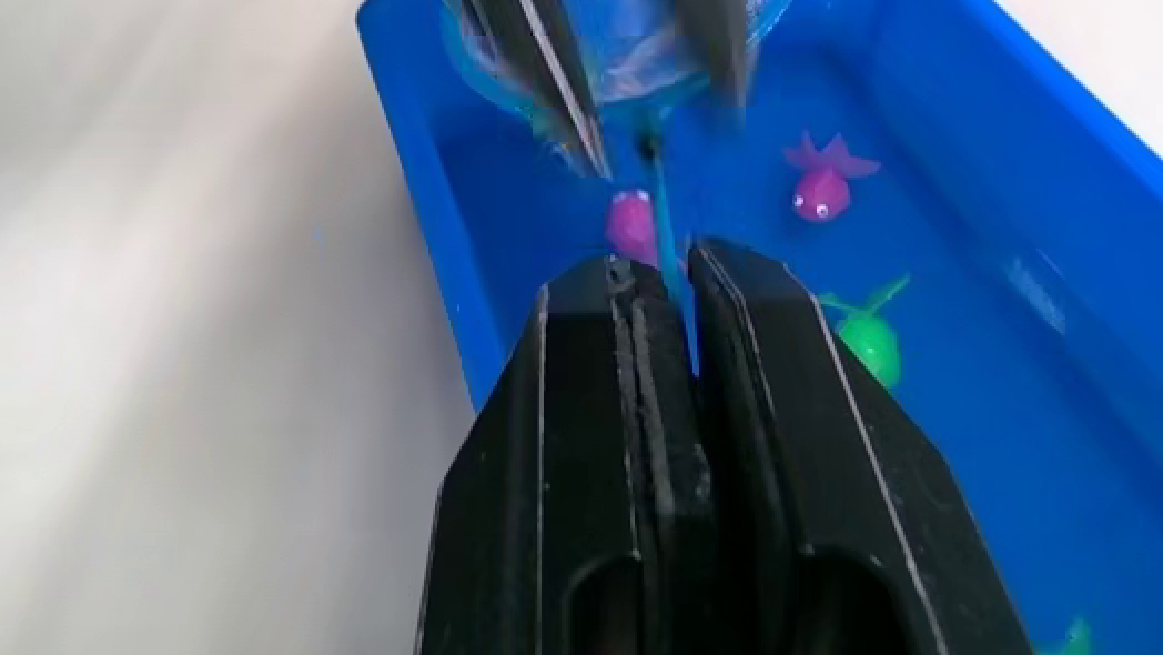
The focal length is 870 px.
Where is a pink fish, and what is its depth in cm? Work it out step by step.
Position in the image: (822, 192)
Endpoints: (789, 149), (849, 198)
Size in the image = √((849 − 789)² + (198 − 149)²) = 77 px
Actual size ≈ 2.7 cm
Distance = focal length × actual size ÷ size in the image = 870 × 2.7 ÷ 77 = 30.5 cm
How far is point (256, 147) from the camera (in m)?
0.328
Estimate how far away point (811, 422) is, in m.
0.062
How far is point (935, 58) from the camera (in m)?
0.278
